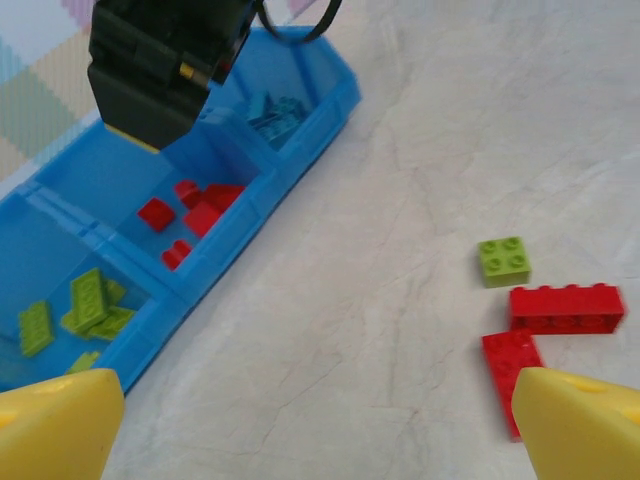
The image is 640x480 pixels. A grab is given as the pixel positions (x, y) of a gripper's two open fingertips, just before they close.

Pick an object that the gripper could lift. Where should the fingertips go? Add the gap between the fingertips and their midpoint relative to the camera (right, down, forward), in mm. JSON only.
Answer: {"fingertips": [[144, 236], [176, 203]], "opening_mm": 57, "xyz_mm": [-189, -27, 481]}

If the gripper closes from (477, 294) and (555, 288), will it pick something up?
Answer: No

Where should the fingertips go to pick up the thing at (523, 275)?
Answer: [[467, 270], [539, 260]]

